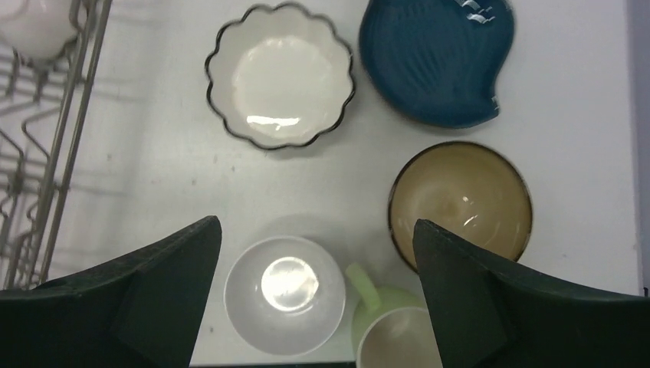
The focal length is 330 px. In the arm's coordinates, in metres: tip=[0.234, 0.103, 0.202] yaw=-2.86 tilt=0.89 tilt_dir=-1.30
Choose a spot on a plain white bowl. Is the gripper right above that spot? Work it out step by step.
Plain white bowl: pixel (285, 284)
Where the gripper would land: (316, 203)
Error right in the image ≈ -0.032 m
Error up in the image ≈ -0.085 m
Image right, in the arm's axes = (cos(yaw), sin(yaw)) = (cos(-2.86), sin(-2.86)) = (-0.961, -0.278)
Image up, in the arm's axes = (-sin(yaw), cos(yaw)) = (0.278, -0.961)
Move = error right × image right + error up × image up = -0.032 × (-0.961, -0.278) + (-0.085) × (0.278, -0.961) = (0.007, 0.091) m
New position = tip + move = (0.234, 0.103) + (0.007, 0.091) = (0.241, 0.194) m
Length of the move = √(0.007² + 0.091²) = 0.091 m
Lined up (within 0.02 m)? 0.091 ≥ 0.02, so no
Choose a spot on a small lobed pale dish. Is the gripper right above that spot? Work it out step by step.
Small lobed pale dish: pixel (278, 63)
Where the gripper would land: (316, 203)
Error right in the image ≈ -0.041 m
Error up in the image ≈ 0.147 m
Image right, in the arm's axes = (cos(yaw), sin(yaw)) = (cos(-2.86), sin(-2.86)) = (-0.961, -0.278)
Image up, in the arm's axes = (-sin(yaw), cos(yaw)) = (0.278, -0.961)
Move = error right × image right + error up × image up = -0.041 × (-0.961, -0.278) + 0.147 × (0.278, -0.961) = (0.080, -0.130) m
New position = tip + move = (0.234, 0.103) + (0.080, -0.130) = (0.314, -0.027) m
Length of the move = √(0.080² + (-0.130)²) = 0.153 m
Lined up (within 0.02 m)? 0.153 ≥ 0.02, so no
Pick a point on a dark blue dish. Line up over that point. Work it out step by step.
Dark blue dish: pixel (434, 42)
Where the gripper would land: (316, 203)
Error right in the image ≈ 0.122 m
Error up in the image ≈ 0.169 m
Image right, in the arm's axes = (cos(yaw), sin(yaw)) = (cos(-2.86), sin(-2.86)) = (-0.961, -0.278)
Image up, in the arm's axes = (-sin(yaw), cos(yaw)) = (0.278, -0.961)
Move = error right × image right + error up × image up = 0.122 × (-0.961, -0.278) + 0.169 × (0.278, -0.961) = (-0.070, -0.196) m
New position = tip + move = (0.234, 0.103) + (-0.070, -0.196) = (0.164, -0.093) m
Length of the move = √((-0.070)² + (-0.196)²) = 0.208 m
Lined up before moving (within 0.02 m)? 0.208 ≥ 0.02, so no
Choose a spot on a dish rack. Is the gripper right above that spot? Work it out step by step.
Dish rack: pixel (46, 87)
Where the gripper would land: (316, 203)
Error right in the image ≈ -0.288 m
Error up in the image ≈ 0.122 m
Image right, in the arm's axes = (cos(yaw), sin(yaw)) = (cos(-2.86), sin(-2.86)) = (-0.961, -0.278)
Image up, in the arm's axes = (-sin(yaw), cos(yaw)) = (0.278, -0.961)
Move = error right × image right + error up × image up = -0.288 × (-0.961, -0.278) + 0.122 × (0.278, -0.961) = (0.311, -0.037) m
New position = tip + move = (0.234, 0.103) + (0.311, -0.037) = (0.545, 0.066) m
Length of the move = √(0.311² + (-0.037)²) = 0.313 m
Lined up (within 0.02 m)? 0.313 ≥ 0.02, so no
